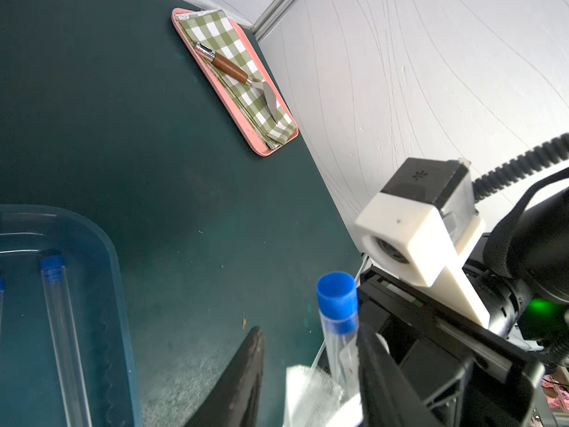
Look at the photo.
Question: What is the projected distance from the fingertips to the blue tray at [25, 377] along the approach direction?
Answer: 0.050 m

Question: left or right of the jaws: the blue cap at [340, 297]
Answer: right

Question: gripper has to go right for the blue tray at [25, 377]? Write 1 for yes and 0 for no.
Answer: 0

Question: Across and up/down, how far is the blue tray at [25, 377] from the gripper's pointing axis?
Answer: 0.227 m to the left / 0.113 m down

